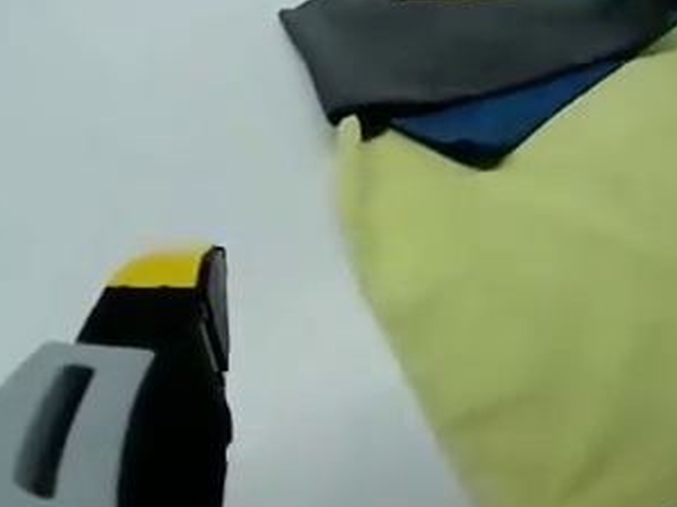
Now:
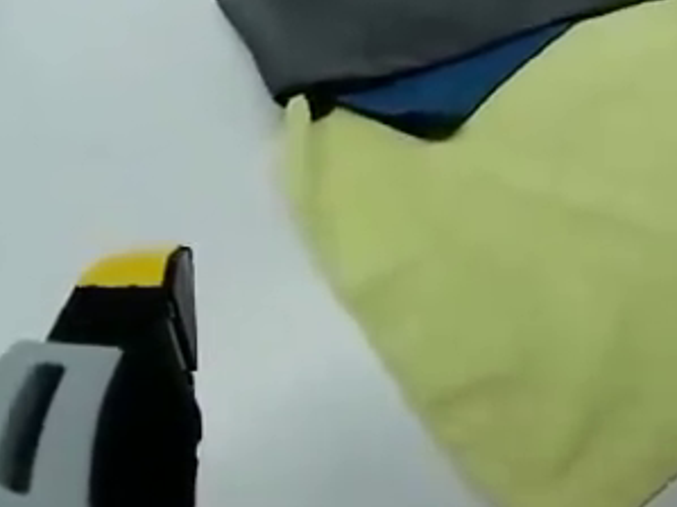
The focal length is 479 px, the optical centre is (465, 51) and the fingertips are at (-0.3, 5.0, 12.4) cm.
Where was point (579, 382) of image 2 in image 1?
[593, 408]
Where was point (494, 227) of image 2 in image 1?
[530, 256]
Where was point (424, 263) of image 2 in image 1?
[461, 286]
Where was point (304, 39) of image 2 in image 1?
[361, 61]
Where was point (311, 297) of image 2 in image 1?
[349, 312]
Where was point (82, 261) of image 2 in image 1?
[116, 263]
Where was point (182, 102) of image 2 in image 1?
[238, 115]
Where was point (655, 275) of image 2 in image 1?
out of view
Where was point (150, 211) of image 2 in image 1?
[195, 217]
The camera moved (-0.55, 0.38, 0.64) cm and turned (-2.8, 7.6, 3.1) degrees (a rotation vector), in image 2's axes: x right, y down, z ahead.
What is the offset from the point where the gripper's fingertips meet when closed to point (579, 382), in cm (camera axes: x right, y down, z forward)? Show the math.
Same point in image 1: (593, 408)
Lens distortion: too large to triangulate
Depth ≈ 13.5 cm
Right of the camera ≈ 4.0 cm
Down from the camera ≈ 11.6 cm
Offset = (right, down, depth) − fingertips = (4.0, 11.6, 13.5) − (-0.3, 5.0, 12.4) = (4.3, 6.6, 1.1) cm
Would closing now pinch that exact spot? no
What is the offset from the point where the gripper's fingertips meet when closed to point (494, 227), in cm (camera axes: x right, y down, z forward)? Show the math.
Same point in image 1: (530, 256)
Lens distortion: too large to triangulate
Depth ≈ 18.9 cm
Right of the camera ≈ 1.2 cm
Down from the camera ≈ 7.3 cm
Offset = (right, down, depth) − fingertips = (1.2, 7.3, 18.9) − (-0.3, 5.0, 12.4) = (1.5, 2.3, 6.5) cm
Would closing now pinch that exact spot? no
